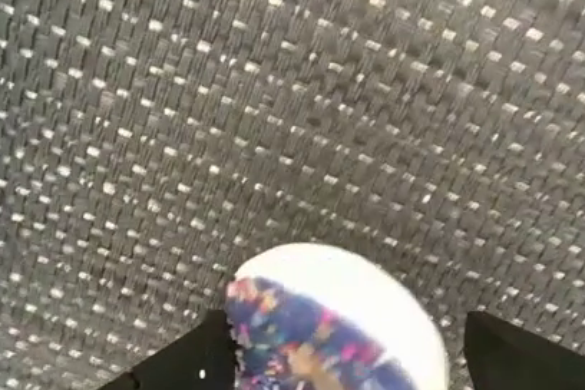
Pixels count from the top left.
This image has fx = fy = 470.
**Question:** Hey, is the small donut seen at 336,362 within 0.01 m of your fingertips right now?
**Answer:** no

